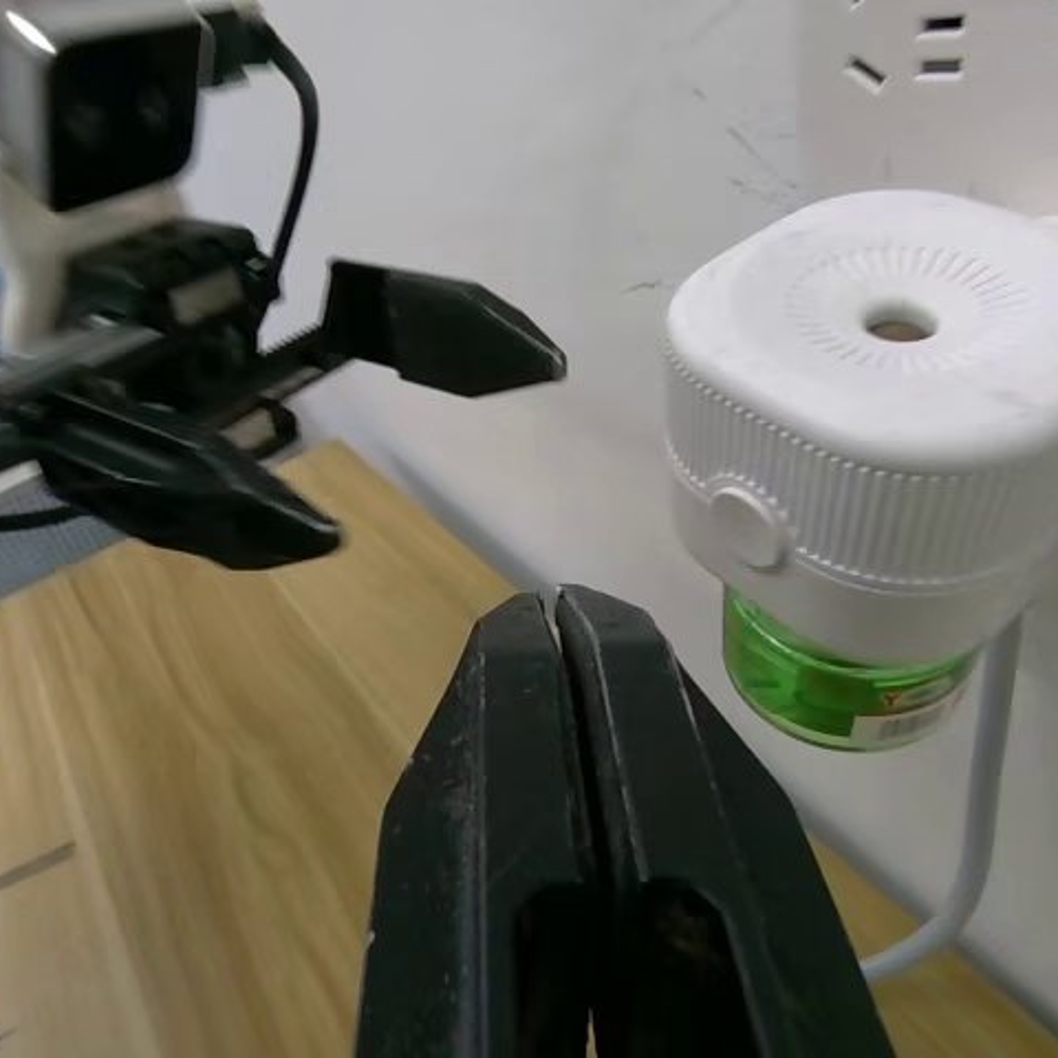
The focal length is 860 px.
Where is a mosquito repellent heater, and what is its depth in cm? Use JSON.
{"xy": [911, 373], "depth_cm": 10.9}
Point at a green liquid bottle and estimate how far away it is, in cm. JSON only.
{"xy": [838, 704], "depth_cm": 14.4}
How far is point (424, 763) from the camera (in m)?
0.071
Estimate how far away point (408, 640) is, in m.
0.453
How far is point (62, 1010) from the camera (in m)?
0.328
